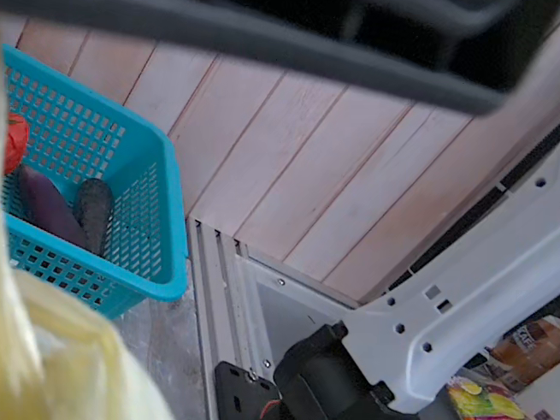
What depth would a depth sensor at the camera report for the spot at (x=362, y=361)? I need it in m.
0.435 metres
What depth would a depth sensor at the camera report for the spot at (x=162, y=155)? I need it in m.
0.588 metres
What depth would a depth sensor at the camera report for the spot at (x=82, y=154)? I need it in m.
0.607 metres
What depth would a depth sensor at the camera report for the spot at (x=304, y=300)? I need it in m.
0.780 metres
